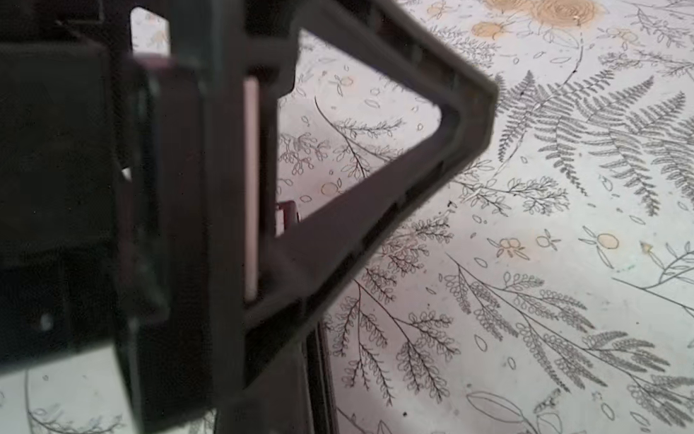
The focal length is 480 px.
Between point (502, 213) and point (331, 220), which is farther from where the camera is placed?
point (502, 213)

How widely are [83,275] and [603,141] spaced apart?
0.262 metres

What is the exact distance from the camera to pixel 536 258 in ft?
0.721

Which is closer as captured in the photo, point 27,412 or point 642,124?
point 27,412

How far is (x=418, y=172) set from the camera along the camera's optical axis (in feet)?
0.315

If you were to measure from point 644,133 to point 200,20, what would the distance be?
0.889 feet

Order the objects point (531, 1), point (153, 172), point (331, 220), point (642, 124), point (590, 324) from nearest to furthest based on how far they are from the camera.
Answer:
point (153, 172) → point (331, 220) → point (590, 324) → point (642, 124) → point (531, 1)

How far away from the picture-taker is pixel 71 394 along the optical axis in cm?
20.3

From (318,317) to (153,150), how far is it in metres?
0.040

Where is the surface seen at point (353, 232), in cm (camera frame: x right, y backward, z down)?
(0.1, -8.4, 0.2)

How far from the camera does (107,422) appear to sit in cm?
19.4

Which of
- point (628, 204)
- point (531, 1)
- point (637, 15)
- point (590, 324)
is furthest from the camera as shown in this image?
point (531, 1)

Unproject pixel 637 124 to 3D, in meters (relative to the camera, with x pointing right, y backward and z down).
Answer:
(0.157, -0.263, -0.048)

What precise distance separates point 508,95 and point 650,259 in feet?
0.391

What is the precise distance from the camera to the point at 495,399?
185 millimetres

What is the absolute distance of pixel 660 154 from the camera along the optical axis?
24.8cm

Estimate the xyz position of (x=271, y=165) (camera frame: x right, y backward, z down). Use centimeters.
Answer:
(-1.1, -6.9, -0.7)

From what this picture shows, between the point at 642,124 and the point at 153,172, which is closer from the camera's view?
the point at 153,172

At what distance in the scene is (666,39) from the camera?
30.4 cm

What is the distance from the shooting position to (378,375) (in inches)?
7.68

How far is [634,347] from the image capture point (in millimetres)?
192

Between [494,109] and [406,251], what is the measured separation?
12.7cm

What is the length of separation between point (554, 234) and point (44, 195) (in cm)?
21.4
